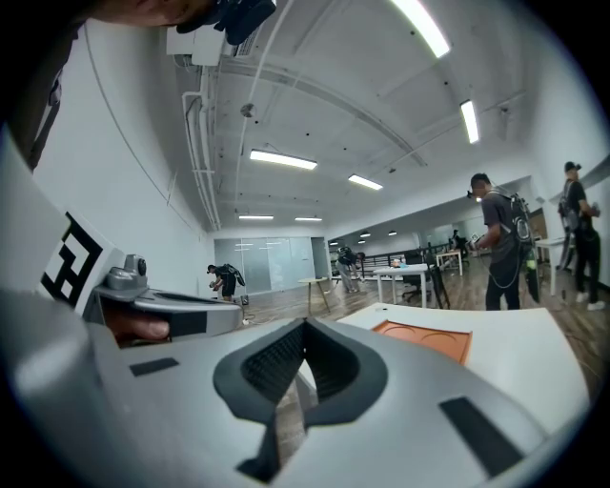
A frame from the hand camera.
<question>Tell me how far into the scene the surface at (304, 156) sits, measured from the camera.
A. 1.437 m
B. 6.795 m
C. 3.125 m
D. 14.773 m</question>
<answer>C</answer>
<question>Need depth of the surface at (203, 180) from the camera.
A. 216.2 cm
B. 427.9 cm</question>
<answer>A</answer>
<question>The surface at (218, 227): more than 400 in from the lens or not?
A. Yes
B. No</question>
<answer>B</answer>
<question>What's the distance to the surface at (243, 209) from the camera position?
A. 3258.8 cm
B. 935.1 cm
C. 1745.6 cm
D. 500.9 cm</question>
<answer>D</answer>
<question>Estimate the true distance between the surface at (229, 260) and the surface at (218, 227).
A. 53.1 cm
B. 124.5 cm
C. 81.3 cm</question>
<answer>B</answer>
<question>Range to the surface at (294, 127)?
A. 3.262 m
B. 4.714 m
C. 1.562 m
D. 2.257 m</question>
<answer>D</answer>
